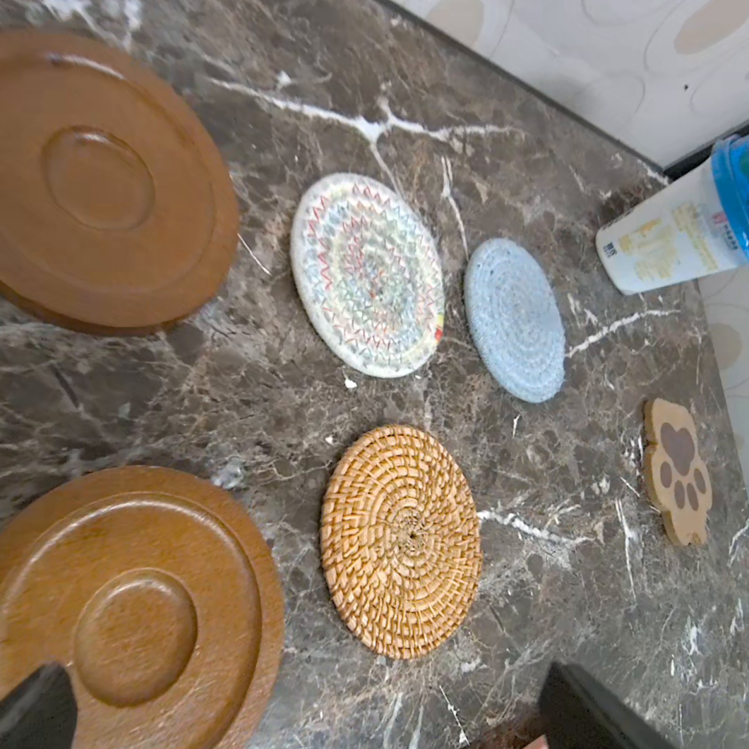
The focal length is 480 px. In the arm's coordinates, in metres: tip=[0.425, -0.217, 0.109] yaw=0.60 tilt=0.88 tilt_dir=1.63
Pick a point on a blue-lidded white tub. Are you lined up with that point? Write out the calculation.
Blue-lidded white tub: at (694, 212)
Where the gripper would land if lowered vertically: (167, 638)
Error right in the picture ≈ 0.351 m
Error up in the picture ≈ 0.257 m
Picture right, in the arm's axes = (cos(yaw), sin(yaw)) = (cos(0.60), sin(0.60)) = (0.825, 0.565)
Picture up, in the arm's axes = (-sin(yaw), cos(yaw)) = (-0.565, 0.825)
Move = error right × picture right + error up × picture up = 0.351 × (0.825, 0.565) + 0.257 × (-0.565, 0.825) = (0.144, 0.410) m
Target = tip + move = (0.425, -0.217) + (0.144, 0.410) = (0.569, 0.193) m
Length of the move = √(0.144² + 0.410²) = 0.435 m
Lined up (within 0.02 m)? 0.435 ≥ 0.02, so no
